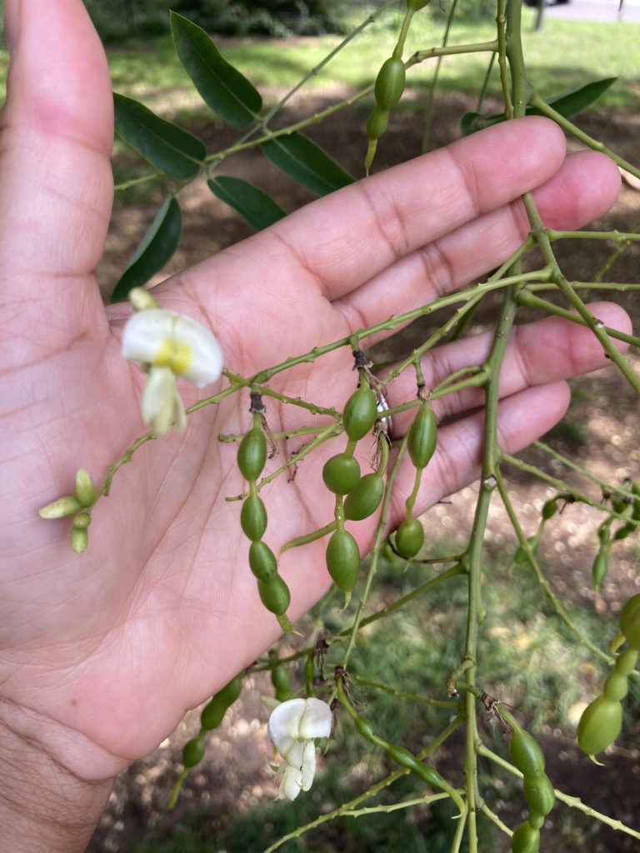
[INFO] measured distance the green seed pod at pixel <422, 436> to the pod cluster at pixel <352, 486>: 1.0 inches
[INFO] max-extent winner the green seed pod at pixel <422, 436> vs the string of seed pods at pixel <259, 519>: The string of seed pods
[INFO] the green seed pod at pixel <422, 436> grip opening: 0.3 inches
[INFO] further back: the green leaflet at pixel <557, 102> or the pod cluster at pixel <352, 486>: The green leaflet
